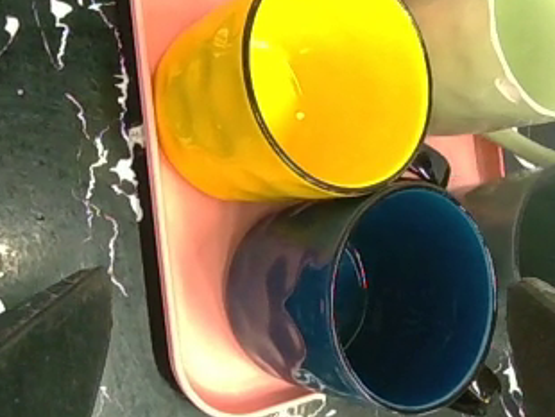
Q: What's the range from the camera to the surface at x=88, y=138?
Options: 28.9 cm | 60.4 cm | 41.8 cm
A: 28.9 cm
Q: Give me the depth of the surface at x=233, y=353.
Options: 15.5 cm | 31.4 cm
A: 31.4 cm
Q: How far does the surface at x=414, y=357 lie from the point of view of this shot?
Options: 6.2 cm | 13.6 cm | 2.9 cm | 29.8 cm
A: 29.8 cm
Q: Tell me the distance from the camera to the surface at x=552, y=4.
Options: 9.3 cm | 66.2 cm | 17.9 cm | 34.4 cm
A: 34.4 cm
Q: At what distance from the camera does the surface at x=239, y=297 appear?
Options: 19.5 cm | 12.8 cm | 29.9 cm
A: 29.9 cm
Q: how far is the surface at x=88, y=138 from the surface at x=233, y=353 in real life
Options: 5.3 cm | 11.2 cm
A: 11.2 cm
Q: How far from the camera would you say the surface at x=480, y=224 is?
Options: 30.8 cm | 13.0 cm | 20.0 cm
A: 30.8 cm
